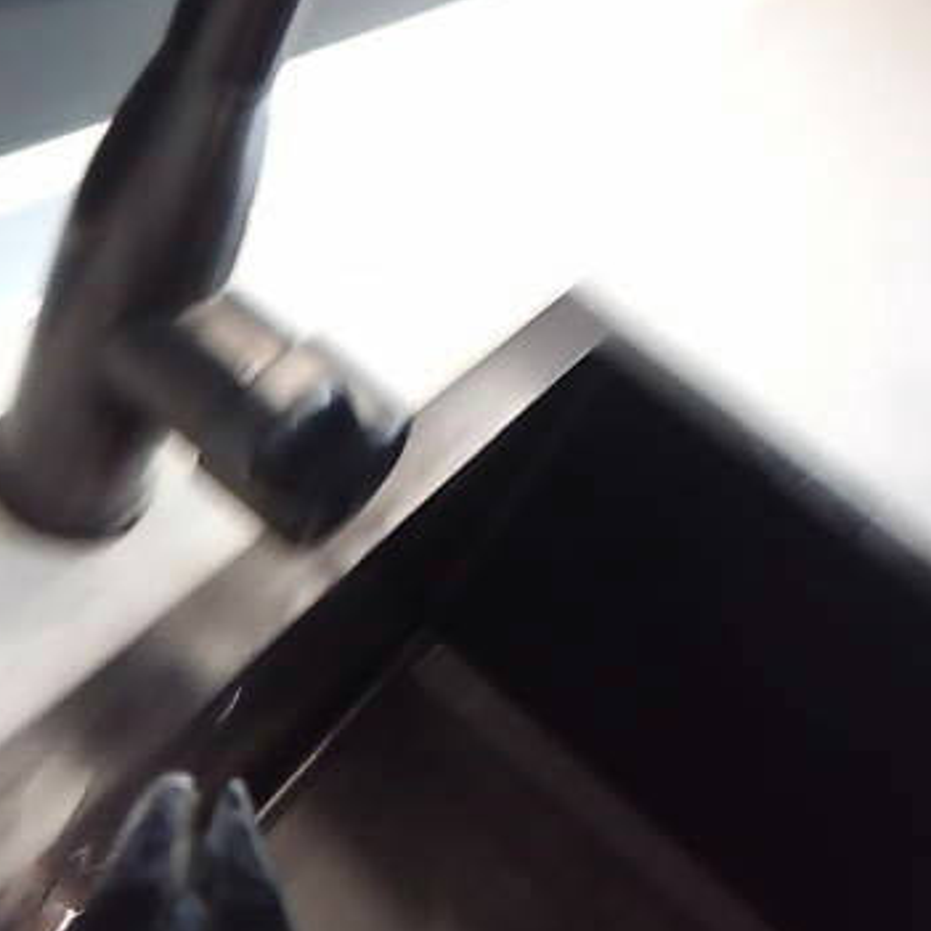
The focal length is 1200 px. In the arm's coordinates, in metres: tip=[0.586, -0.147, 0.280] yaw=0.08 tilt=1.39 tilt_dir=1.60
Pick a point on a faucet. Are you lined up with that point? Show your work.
Faucet: pixel (205, 160)
Going straight down, the gripper lands: below the image
Offset right in the image ≈ -0.005 m
Offset up in the image ≈ 0.165 m
Image right, in the arm's axes = (cos(yaw), sin(yaw)) = (cos(0.08), sin(0.08)) = (0.997, 0.080)
Image up, in the arm's axes = (-sin(yaw), cos(yaw)) = (-0.080, 0.997)
Move = offset right × image right + offset up × image up = -0.005 × (0.997, 0.080) + 0.165 × (-0.080, 0.997) = (-0.018, 0.164) m
Target = tip + move = (0.586, -0.147) + (-0.018, 0.164) = (0.568, 0.017) m
Length of the move = √((-0.018)² + 0.164²) = 0.165 m
Lined up (within 0.02 m)? 0.165 ≥ 0.02, so no
